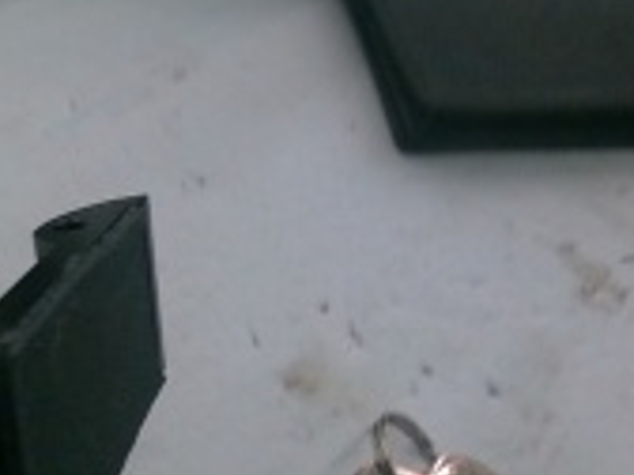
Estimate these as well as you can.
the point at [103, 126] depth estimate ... 20.4 centimeters
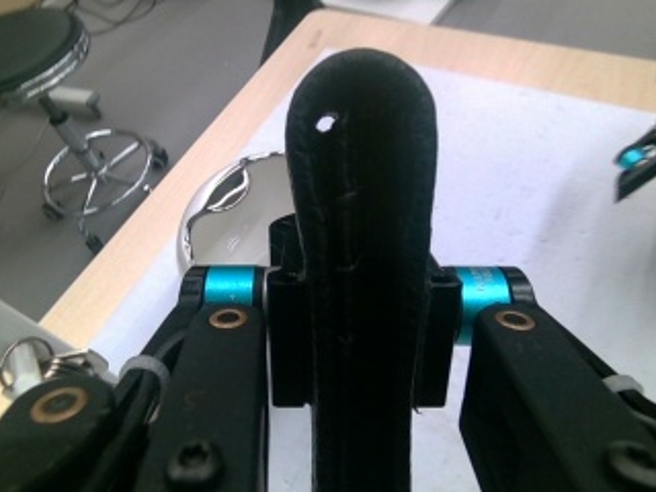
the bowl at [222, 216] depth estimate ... 29.3 centimeters
